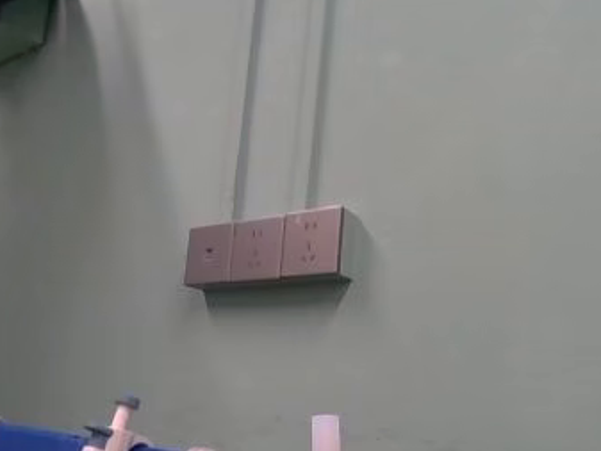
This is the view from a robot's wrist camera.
(1) The spot at pixel 34,2 is further than the spot at pixel 362,209 by how much, in millimeters? No need to be exact. Number only.
Solution: 607
(2) distance from the spot at pixel 34,2 to the spot at pixel 576,330, in millimeters? No need to be exact. Number only.
Solution: 1287
(3) In this picture, how far from the camera is the spot at pixel 576,385, in millimeters? No need to be exact. Number only.
Solution: 683
(4) Between the spot at pixel 157,204 and the spot at pixel 576,330, which is further from where the shot was taken?
Solution: spot at pixel 157,204
(5) camera to the spot at pixel 50,371 distance pls
Answer in millimeters. No need to be exact. Number only.
Solution: 1187
(6) So how far away from us is the spot at pixel 164,225 in this picture, in millimeters? No need to be exact. Number only.
Solution: 1114
